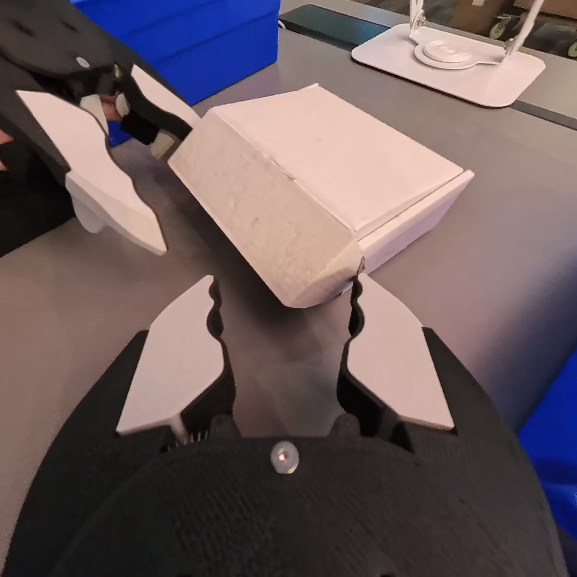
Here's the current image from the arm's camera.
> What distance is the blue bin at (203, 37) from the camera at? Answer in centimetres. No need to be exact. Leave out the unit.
26
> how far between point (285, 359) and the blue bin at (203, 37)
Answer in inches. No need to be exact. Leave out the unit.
14
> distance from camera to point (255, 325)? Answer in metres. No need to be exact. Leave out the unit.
0.17
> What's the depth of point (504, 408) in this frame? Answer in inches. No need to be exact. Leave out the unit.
6
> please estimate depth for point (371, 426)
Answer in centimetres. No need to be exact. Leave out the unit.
7
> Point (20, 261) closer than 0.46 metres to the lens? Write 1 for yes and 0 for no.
1
